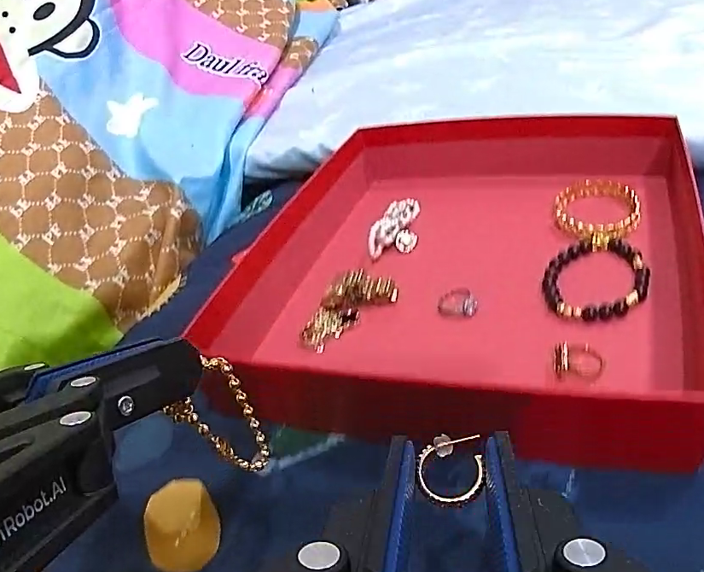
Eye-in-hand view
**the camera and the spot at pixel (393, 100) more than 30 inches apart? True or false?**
false

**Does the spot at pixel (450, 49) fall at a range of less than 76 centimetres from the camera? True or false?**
true

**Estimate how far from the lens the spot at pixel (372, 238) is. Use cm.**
33.0 centimetres

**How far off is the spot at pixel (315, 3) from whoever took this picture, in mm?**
808 millimetres

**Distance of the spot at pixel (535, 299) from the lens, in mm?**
268 millimetres

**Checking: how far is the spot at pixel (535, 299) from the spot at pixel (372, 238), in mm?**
110 millimetres

